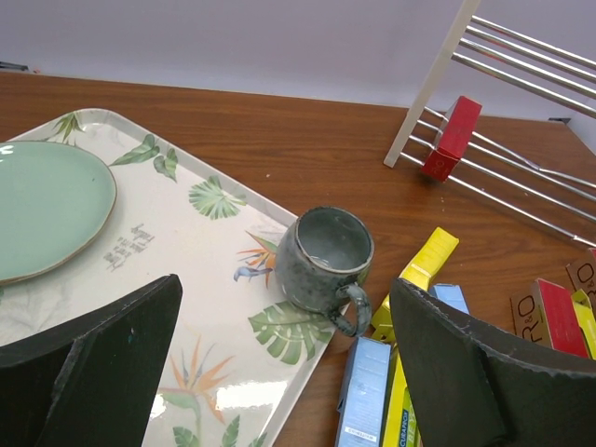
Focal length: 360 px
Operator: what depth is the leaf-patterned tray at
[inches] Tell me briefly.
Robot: Depth: 13.7 inches.
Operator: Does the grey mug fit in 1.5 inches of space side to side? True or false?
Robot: false
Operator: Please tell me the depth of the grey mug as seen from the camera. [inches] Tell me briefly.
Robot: Approximately 16.2 inches.
